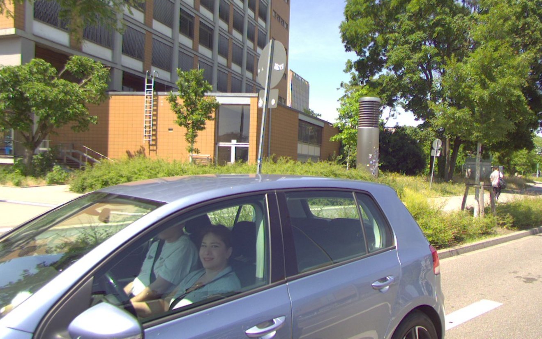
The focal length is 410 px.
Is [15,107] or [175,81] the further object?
[15,107]

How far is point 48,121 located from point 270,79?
57.8ft

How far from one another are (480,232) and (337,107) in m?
13.5

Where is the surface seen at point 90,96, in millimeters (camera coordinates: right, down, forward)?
(-8895, -3450, 20342)

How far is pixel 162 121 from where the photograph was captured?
23.9 m

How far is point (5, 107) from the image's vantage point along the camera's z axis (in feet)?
65.7

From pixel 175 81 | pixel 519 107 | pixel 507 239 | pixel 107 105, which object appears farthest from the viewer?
pixel 519 107

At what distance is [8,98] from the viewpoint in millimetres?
20018

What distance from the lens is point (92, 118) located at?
21.0 m

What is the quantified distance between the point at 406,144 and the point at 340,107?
69.9 ft

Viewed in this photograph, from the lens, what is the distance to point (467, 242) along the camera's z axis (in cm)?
819

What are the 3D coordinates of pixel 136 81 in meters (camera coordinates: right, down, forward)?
(-10.48, -6.58, 32.13)

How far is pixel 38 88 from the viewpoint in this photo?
19.2 meters

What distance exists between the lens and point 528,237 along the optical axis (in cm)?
966

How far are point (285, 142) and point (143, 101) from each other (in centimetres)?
895

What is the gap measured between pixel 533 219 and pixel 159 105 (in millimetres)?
19389

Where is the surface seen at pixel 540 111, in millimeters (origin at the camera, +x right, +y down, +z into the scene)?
(20307, -4180, 30280)

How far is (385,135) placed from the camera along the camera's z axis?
40029 millimetres

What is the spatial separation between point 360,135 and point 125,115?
47.4 feet

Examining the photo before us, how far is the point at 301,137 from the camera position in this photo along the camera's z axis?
2934 centimetres

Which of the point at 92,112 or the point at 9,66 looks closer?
the point at 9,66

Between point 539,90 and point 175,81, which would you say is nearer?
point 175,81

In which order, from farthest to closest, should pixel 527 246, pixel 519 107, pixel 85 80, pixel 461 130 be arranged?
pixel 519 107
pixel 85 80
pixel 461 130
pixel 527 246
